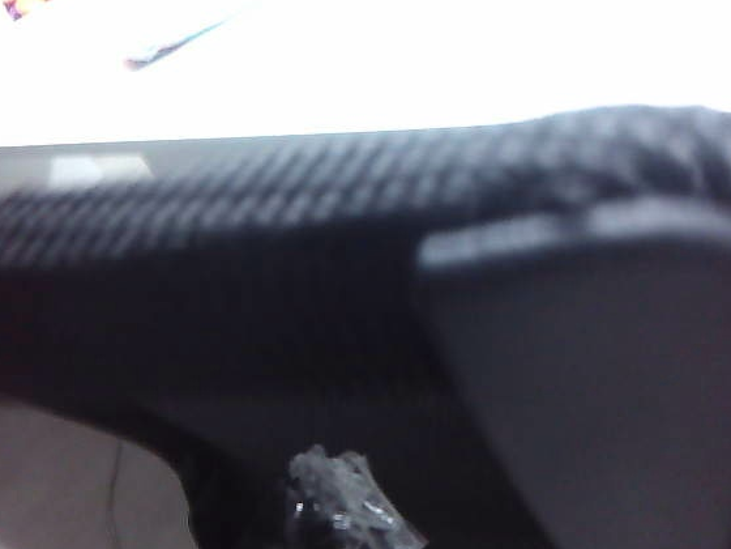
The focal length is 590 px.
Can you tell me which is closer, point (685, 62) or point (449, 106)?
point (685, 62)

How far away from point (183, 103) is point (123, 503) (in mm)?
909

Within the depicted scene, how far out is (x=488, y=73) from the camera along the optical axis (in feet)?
1.609

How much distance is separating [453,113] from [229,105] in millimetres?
269

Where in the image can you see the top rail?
(256, 235)

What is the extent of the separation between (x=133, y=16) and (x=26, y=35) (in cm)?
49.1

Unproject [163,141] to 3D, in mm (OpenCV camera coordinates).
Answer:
(-217, -142, 632)

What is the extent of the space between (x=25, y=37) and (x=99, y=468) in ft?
2.949

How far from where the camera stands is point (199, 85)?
685 millimetres

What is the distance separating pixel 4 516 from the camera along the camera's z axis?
1.300 meters

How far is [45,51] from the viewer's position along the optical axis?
1.016 metres

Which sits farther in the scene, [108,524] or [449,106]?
[108,524]

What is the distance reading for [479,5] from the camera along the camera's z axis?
572 millimetres

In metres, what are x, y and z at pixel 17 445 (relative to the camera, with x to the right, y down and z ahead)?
(-0.842, 0.412, 1.438)

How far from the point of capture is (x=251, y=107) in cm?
60.3

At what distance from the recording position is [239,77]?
2.165ft

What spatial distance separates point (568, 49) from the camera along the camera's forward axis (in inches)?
18.65

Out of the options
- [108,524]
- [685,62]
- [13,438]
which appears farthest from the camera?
[13,438]
